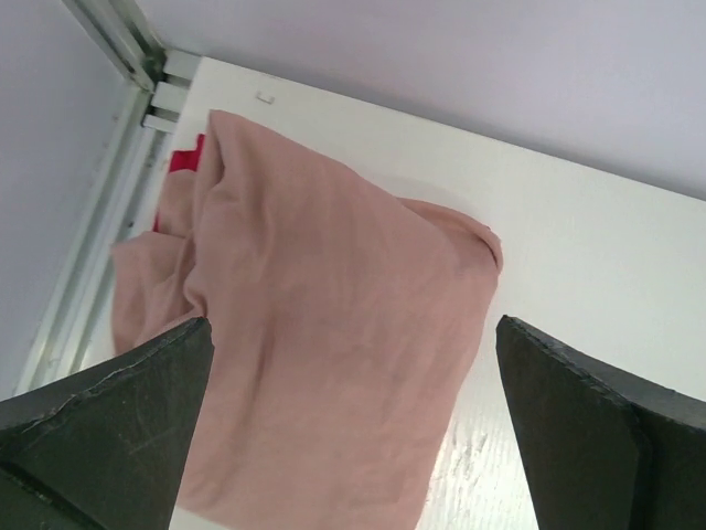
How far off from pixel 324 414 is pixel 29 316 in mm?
253

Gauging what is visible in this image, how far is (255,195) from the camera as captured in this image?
0.932 feet

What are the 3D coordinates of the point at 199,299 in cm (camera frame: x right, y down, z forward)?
(-8.9, 2.0, 27.2)

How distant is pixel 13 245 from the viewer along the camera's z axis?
337 mm

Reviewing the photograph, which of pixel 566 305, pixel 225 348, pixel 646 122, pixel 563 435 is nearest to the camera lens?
pixel 563 435

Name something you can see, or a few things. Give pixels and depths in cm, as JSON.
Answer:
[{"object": "pink t-shirt", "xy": [329, 254], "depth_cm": 28.6}]

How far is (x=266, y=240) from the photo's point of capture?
0.283m

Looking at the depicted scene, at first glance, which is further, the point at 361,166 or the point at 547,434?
the point at 361,166

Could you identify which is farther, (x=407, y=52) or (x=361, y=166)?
(x=361, y=166)

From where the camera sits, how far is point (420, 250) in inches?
11.45

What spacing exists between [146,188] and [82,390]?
321 mm

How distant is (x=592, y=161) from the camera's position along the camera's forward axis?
0.379 metres

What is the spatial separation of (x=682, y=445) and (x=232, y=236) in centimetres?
24.7

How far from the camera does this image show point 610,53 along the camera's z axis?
0.265 metres

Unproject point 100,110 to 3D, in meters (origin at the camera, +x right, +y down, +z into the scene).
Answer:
(-0.198, -0.120, 0.374)

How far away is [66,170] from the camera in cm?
36.4

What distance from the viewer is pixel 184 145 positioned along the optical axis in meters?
0.363
